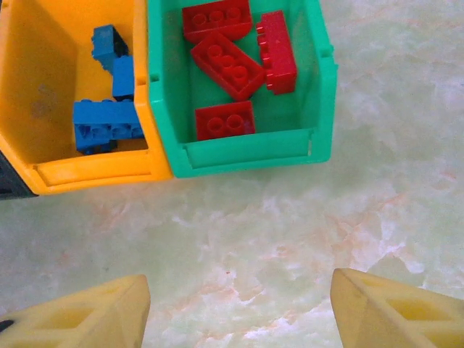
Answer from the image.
### Suppose the orange bin at (156, 156) gets flicked horizontally so it leaves the picture as soon as possible. Does it go left or right?
Left.

### Which half of the picture (left or right) would you mask so that the part of the green bin at (319, 87) disappears?
Right.

